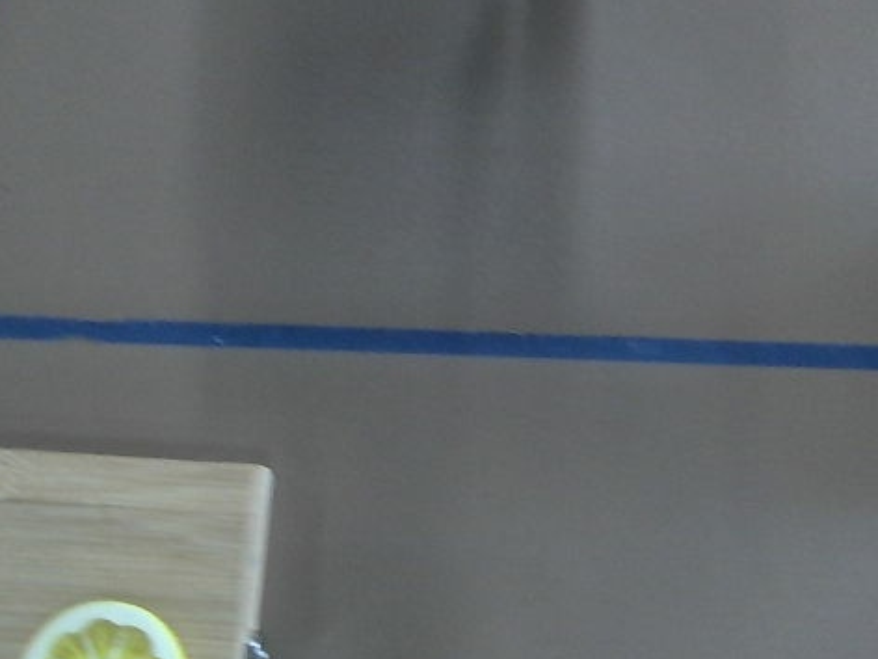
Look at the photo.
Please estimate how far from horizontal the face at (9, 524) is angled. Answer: 3°
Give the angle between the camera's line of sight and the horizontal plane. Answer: 81°
